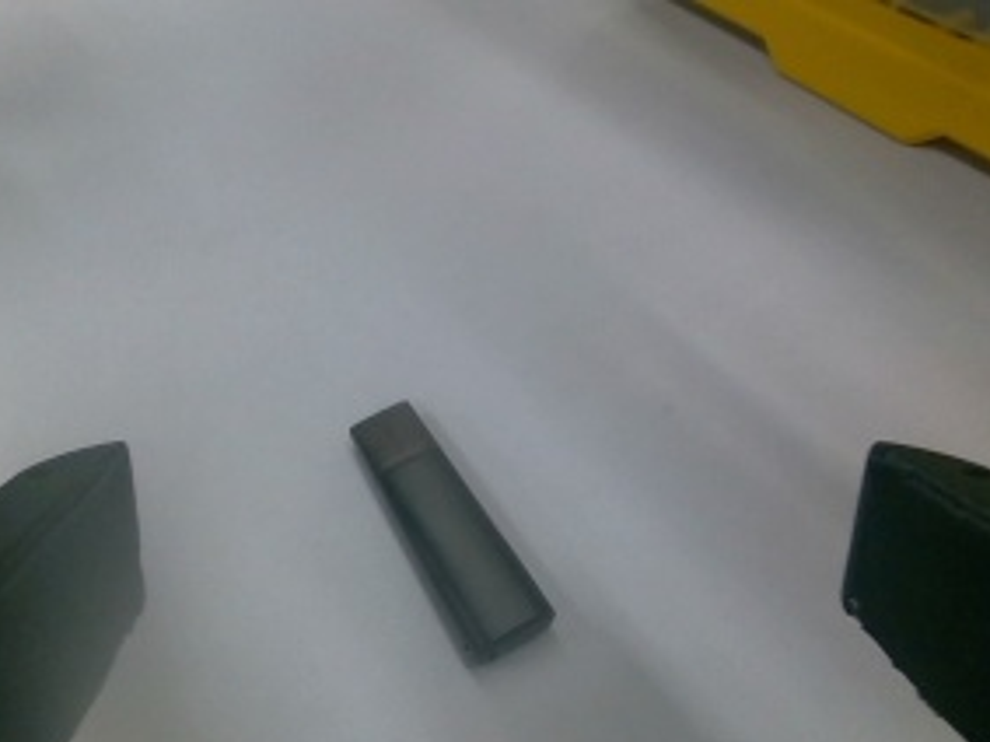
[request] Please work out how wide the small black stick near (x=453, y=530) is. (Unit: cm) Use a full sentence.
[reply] A grasp on the small black stick near (x=453, y=530) requires a jaw opening of about 1.8 cm.
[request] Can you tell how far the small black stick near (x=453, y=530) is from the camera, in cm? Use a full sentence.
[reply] In this image, the depth of the small black stick near (x=453, y=530) is roughly 15.9 cm.
